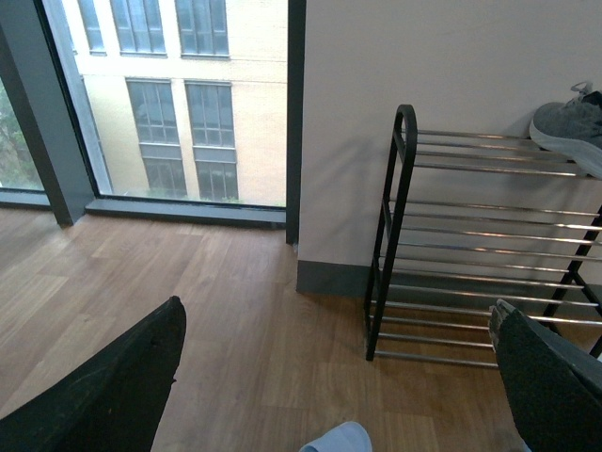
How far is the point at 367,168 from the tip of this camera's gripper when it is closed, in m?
0.673

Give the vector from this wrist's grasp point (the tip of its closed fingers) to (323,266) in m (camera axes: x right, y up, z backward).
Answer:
(0.045, -0.063, -0.810)

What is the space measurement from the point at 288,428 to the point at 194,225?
2.592 feet

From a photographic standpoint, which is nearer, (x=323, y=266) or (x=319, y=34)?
(x=319, y=34)

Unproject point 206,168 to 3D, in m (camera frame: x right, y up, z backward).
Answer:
(-0.334, 0.223, -1.331)

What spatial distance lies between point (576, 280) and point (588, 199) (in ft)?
0.556

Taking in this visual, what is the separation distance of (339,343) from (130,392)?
2.585 ft

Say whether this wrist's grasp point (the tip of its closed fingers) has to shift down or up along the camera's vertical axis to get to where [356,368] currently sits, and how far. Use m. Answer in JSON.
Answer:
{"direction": "down", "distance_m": 0.260}

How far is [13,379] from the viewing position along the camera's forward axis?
2.540 ft

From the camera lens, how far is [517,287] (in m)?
0.838

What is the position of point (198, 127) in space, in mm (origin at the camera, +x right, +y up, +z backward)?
(-345, 347, -1257)

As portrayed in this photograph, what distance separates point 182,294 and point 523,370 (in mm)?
969

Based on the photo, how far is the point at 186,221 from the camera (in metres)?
1.305

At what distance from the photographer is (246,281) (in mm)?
1016

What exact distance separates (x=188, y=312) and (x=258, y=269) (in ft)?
0.743

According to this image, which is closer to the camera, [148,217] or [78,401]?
[78,401]

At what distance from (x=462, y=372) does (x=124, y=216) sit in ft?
3.820

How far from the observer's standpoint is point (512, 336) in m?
0.088

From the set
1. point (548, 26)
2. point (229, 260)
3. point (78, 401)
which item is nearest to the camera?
point (78, 401)

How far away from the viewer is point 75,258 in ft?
3.666

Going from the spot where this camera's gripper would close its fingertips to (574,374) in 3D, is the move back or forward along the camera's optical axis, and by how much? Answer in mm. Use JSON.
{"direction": "back", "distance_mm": 31}

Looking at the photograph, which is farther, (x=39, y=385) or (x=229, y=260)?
(x=229, y=260)

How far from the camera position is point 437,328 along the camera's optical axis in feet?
2.824

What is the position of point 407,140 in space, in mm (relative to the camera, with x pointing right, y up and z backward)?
(149, 126, -523)

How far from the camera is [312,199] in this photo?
0.804m

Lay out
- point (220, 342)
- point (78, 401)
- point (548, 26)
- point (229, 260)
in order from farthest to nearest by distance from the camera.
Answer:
point (229, 260)
point (220, 342)
point (548, 26)
point (78, 401)

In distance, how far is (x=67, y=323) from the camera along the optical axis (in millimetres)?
900
